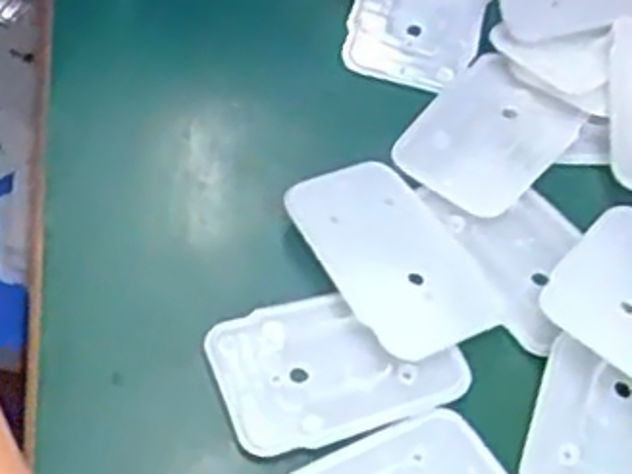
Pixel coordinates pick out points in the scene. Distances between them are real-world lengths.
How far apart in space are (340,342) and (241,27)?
147 millimetres

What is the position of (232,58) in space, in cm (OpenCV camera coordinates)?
(-3.1, -6.7, 42.8)

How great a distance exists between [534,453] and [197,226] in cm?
19.7

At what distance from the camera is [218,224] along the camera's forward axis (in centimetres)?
46.5

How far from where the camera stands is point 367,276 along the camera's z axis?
0.34 metres

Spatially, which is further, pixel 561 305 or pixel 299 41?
pixel 299 41

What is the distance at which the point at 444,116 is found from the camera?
387 mm

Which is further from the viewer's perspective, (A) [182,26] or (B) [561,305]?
(A) [182,26]

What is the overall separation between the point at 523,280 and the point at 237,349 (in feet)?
0.30

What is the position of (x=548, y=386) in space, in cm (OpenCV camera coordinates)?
(6.6, 4.3, 33.4)

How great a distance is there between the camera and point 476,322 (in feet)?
1.12

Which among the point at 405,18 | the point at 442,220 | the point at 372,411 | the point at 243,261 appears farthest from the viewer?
the point at 243,261

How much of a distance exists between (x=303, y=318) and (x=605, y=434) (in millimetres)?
90

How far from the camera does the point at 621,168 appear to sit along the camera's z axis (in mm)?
382

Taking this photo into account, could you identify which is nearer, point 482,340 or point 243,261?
point 482,340

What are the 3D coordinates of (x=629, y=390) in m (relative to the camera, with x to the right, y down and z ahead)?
(0.089, 0.043, 0.333)

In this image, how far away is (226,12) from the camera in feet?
1.41

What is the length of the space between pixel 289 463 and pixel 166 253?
18.4 cm

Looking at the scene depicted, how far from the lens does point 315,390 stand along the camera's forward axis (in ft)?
1.06

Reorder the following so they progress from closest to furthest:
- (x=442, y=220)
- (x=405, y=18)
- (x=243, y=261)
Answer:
(x=442, y=220), (x=405, y=18), (x=243, y=261)

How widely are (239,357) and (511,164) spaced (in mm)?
114

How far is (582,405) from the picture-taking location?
1.078 ft

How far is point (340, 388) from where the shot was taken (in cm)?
32.4
